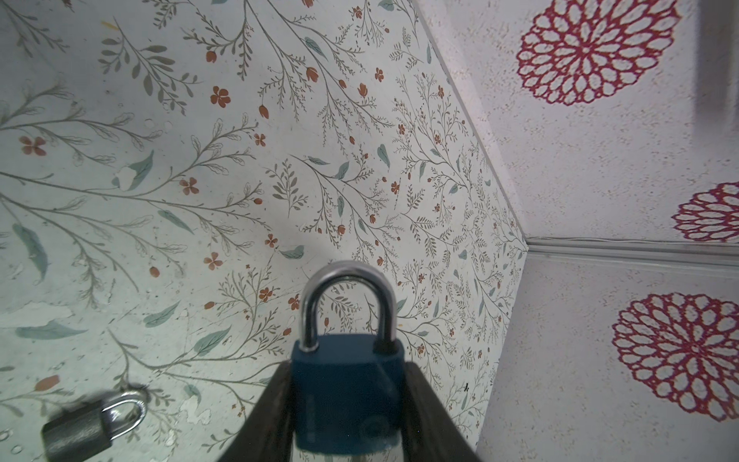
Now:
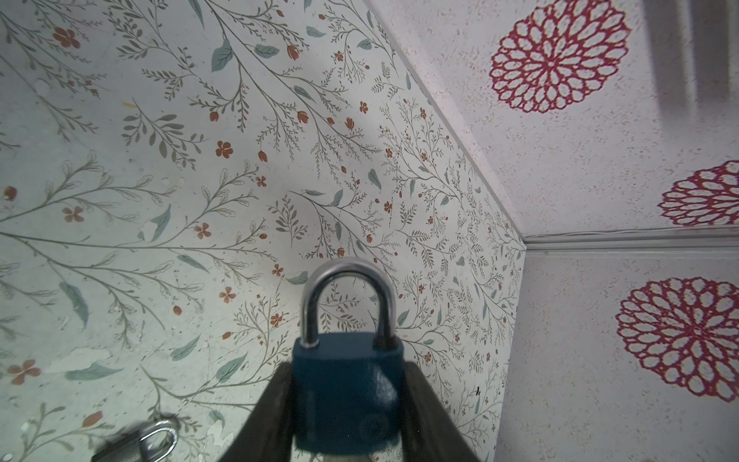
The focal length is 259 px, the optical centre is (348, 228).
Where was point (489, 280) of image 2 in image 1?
[489, 277]
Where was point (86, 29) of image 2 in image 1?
out of view
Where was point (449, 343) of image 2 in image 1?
[443, 337]
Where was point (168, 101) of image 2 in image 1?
[157, 30]
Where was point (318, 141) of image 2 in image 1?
[326, 104]
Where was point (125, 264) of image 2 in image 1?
[95, 212]
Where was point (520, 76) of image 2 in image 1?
[549, 62]
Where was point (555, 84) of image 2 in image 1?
[587, 74]
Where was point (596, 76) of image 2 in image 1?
[633, 69]
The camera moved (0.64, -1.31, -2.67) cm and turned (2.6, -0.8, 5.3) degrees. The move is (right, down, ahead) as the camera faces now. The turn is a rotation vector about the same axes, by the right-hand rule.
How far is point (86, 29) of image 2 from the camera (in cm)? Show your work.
In image 1: out of view, so can't triangulate
Estimated depth ≈ 20.7 cm
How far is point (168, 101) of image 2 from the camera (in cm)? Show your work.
In image 1: (157, 30)
Lens distortion: small, but non-square pixels can throw off triangulation
Estimated depth ≈ 23.7 cm
